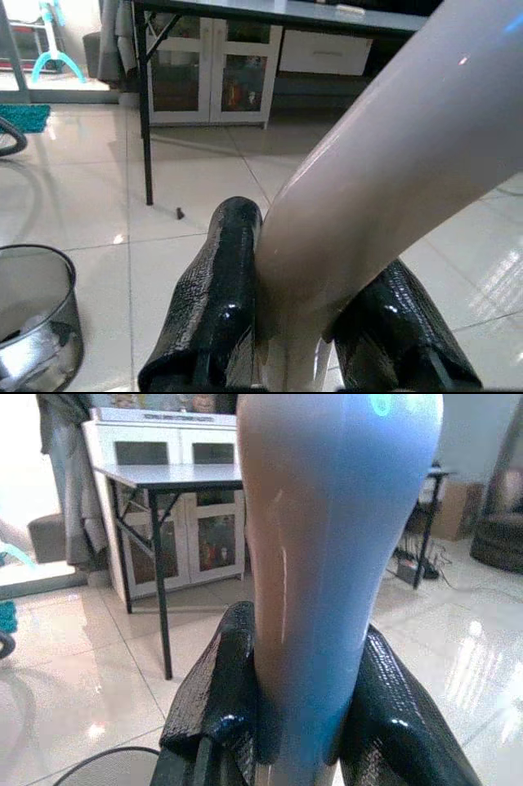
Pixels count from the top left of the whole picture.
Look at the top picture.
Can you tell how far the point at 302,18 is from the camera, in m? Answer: 0.946 metres.
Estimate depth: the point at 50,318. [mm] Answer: 563 millimetres.
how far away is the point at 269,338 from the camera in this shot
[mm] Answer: 73 millimetres.
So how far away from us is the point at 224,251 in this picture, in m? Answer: 0.063 metres.
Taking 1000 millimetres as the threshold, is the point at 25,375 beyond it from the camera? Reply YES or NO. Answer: NO.
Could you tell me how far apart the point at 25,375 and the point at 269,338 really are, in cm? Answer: 72.1 centimetres.
